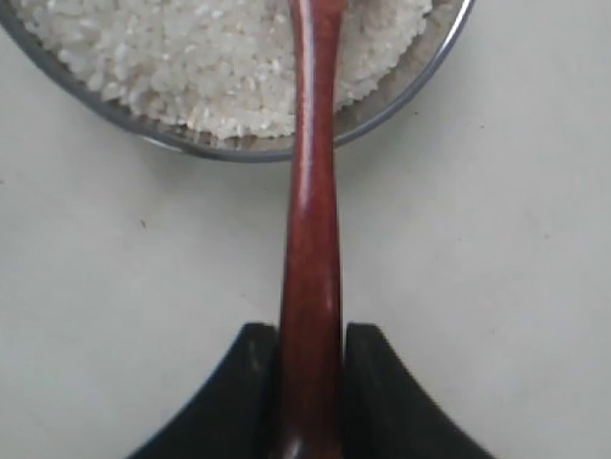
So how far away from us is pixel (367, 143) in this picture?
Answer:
about 244 mm
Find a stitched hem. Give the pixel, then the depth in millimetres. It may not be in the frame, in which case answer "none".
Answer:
none
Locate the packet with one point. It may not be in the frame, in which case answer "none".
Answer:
none
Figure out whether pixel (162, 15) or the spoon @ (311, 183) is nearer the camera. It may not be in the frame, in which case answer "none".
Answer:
the spoon @ (311, 183)
